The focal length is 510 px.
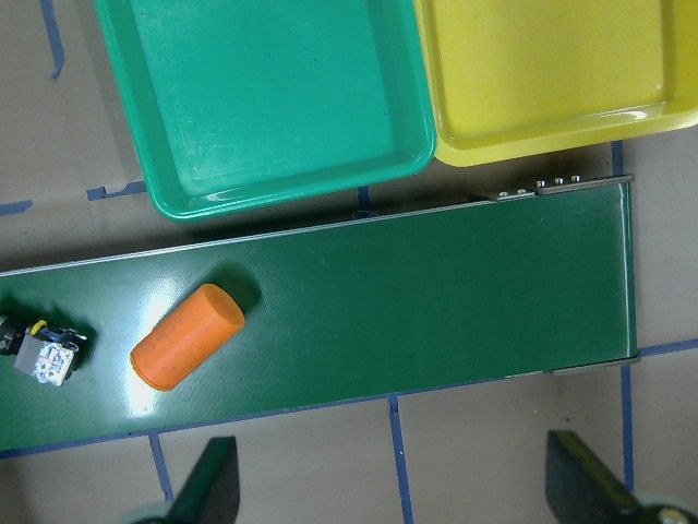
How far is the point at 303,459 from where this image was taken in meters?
0.518

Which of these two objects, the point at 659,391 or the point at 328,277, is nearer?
the point at 328,277

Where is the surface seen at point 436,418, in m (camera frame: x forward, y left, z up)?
(0.513, -0.086, -0.158)

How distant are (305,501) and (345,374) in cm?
18.9

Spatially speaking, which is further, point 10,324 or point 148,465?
point 148,465

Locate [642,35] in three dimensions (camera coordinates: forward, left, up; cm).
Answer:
(44.0, -25.4, 19.8)

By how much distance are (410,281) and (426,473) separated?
0.234m

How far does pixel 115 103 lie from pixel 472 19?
319mm

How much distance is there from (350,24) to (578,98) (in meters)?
0.211

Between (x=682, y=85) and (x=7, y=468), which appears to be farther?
(x=7, y=468)

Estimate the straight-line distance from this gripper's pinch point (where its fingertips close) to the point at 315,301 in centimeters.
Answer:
25.9

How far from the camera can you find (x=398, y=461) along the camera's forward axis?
521 millimetres

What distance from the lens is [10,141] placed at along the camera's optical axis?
0.449 m

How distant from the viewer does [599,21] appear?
43.7 cm

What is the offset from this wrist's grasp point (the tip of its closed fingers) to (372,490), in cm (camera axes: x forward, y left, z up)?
(36.7, -1.0, -18.0)

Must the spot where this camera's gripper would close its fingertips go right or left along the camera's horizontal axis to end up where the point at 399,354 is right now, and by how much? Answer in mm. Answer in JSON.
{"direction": "right", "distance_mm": 29}

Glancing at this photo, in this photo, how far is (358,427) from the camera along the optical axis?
51.2cm

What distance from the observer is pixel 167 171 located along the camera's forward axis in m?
0.447

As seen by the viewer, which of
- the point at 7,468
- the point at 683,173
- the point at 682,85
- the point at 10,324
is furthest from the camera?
the point at 7,468

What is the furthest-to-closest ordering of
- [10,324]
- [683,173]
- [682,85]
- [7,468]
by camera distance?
[7,468], [683,173], [682,85], [10,324]

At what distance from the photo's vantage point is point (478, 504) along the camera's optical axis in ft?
1.754

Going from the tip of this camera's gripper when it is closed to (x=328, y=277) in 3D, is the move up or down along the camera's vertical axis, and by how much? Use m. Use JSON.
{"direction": "up", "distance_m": 0.045}

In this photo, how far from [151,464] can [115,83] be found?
1.210 feet

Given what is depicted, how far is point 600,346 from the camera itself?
0.426 metres

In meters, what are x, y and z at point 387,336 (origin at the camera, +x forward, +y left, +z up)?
(0.422, -0.030, -0.062)

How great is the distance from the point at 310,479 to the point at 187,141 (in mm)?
355

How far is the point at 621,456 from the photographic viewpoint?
1.733 ft
